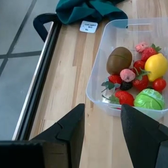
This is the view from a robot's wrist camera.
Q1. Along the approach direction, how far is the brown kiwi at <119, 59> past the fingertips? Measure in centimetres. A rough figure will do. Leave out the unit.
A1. 21

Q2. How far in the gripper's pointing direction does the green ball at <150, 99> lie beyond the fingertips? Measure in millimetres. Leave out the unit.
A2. 123

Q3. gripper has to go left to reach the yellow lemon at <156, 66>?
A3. nope

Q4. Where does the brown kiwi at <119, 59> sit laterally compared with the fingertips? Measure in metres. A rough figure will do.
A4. 0.04 to the right

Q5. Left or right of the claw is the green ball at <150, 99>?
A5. right

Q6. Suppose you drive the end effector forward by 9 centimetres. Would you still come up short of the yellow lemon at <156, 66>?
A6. yep

